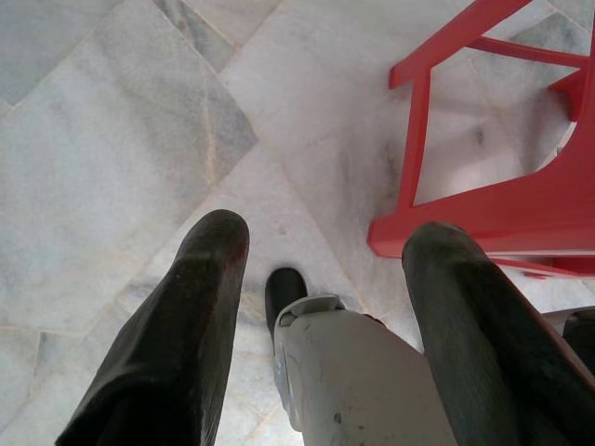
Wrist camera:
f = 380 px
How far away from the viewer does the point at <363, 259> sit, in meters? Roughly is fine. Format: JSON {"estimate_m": 0.66}
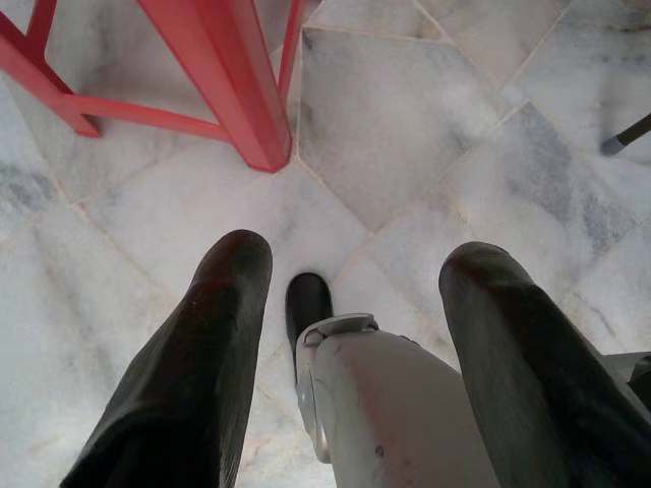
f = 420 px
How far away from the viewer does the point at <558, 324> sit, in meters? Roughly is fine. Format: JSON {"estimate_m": 0.07}
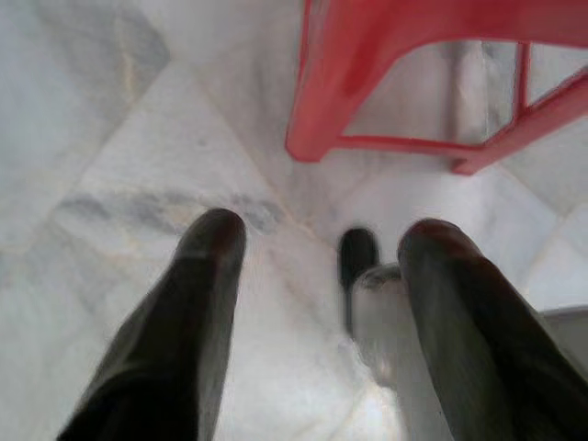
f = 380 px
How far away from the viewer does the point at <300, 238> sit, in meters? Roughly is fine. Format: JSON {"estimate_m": 0.65}
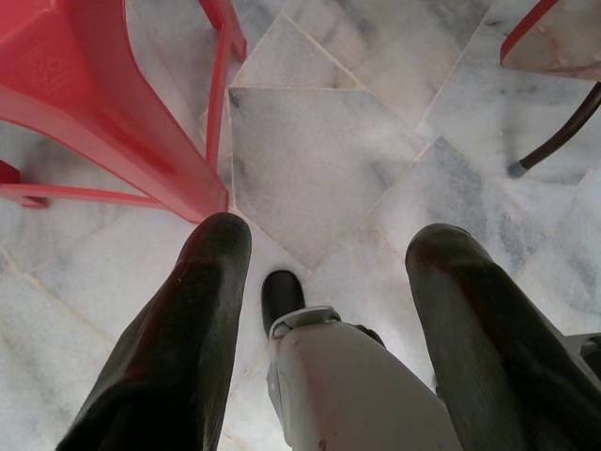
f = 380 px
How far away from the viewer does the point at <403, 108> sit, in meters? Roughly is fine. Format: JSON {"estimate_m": 0.69}
